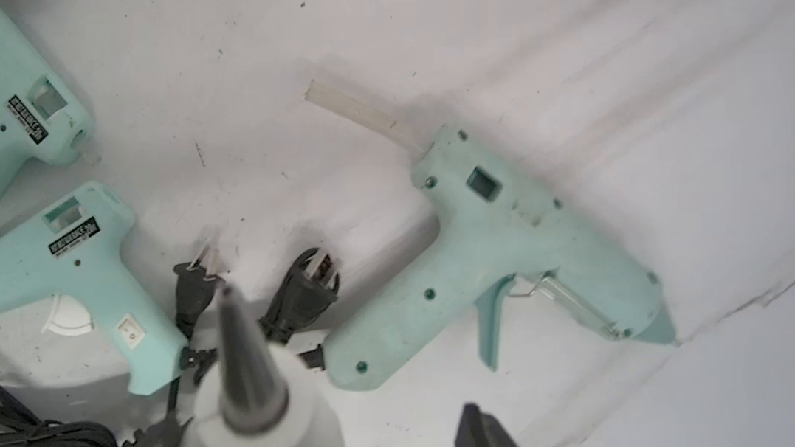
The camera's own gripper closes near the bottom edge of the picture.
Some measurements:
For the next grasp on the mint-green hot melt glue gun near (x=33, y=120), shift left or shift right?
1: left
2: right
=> 1
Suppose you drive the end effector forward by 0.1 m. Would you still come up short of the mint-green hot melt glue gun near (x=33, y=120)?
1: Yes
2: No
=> 1
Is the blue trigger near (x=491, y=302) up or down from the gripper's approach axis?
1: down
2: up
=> 1
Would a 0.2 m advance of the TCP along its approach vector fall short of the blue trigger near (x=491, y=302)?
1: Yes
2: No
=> 2
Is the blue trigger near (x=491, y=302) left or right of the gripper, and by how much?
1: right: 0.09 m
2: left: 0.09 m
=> 1
